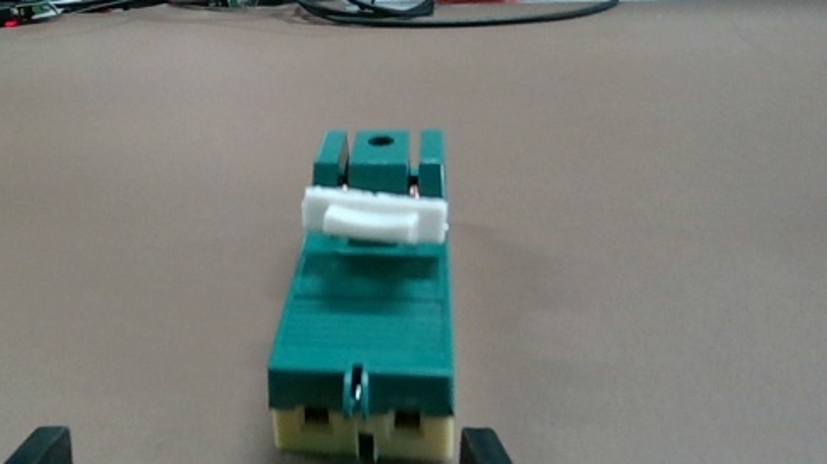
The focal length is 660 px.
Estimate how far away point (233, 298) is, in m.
0.22
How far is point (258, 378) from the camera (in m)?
0.19
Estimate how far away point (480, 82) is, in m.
0.40
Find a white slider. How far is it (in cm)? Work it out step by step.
Pixel: (339, 212)
Edge pixels: (301, 209), (446, 224)
Apparent span = √((446 − 301)² + (224 − 209)²) = 146 px
Real span ≈ 3.8 cm
Depth = focal length × real span ÷ apparent span = 660 × 3.8 ÷ 146 = 17.2 cm
